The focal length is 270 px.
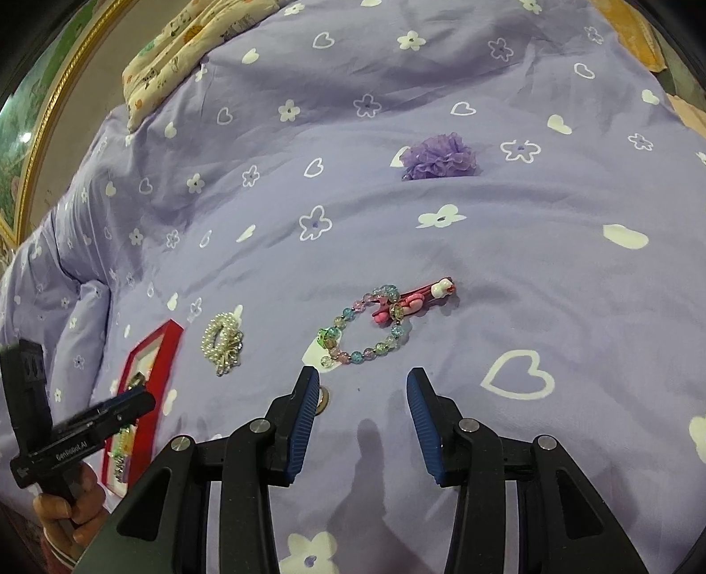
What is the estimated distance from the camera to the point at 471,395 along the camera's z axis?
0.392 ft

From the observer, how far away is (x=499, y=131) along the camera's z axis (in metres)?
0.26

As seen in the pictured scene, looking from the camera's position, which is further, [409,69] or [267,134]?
[267,134]

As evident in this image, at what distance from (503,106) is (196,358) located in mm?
540

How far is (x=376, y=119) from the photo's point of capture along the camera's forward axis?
1.217ft

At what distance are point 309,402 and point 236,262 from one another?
0.31 meters

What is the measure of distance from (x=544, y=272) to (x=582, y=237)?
4.4cm

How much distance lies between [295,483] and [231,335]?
0.18m

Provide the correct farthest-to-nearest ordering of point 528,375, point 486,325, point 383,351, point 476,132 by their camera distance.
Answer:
point 476,132 > point 383,351 > point 486,325 > point 528,375

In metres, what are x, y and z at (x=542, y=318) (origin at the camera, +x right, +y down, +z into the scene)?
(0.105, 0.016, 0.126)

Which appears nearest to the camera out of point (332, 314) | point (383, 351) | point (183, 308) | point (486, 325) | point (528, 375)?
point (528, 375)

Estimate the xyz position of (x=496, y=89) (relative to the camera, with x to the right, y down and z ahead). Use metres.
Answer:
(0.210, -0.300, 0.288)

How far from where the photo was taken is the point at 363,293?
0.21m

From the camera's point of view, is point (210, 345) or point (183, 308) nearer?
point (210, 345)

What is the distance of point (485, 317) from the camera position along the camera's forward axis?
149 millimetres

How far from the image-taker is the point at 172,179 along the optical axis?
1.538 feet

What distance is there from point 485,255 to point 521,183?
0.08 metres

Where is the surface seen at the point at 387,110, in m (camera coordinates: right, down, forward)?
(0.051, -0.277, 0.363)

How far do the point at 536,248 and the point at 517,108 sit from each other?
0.29 meters

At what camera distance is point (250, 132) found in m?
0.44

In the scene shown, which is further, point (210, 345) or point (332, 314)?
point (210, 345)

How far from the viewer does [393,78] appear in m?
0.33

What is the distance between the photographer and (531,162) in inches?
8.03
